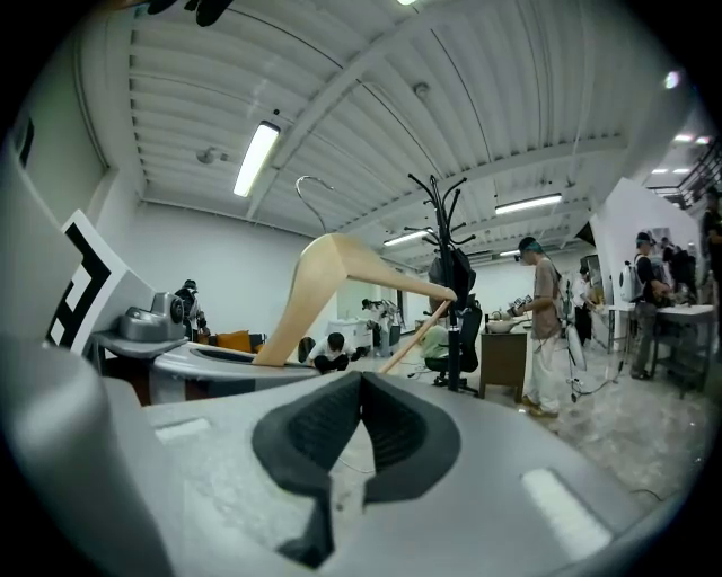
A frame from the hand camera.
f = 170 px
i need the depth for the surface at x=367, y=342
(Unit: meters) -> 4.065 meters
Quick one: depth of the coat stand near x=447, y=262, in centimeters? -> 71.6 centimeters
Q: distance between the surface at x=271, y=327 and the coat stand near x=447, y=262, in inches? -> 125.7 inches
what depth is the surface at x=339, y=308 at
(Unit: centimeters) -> 414.3 centimeters
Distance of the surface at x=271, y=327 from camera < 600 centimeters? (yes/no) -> yes
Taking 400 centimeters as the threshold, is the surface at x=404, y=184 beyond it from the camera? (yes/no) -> no
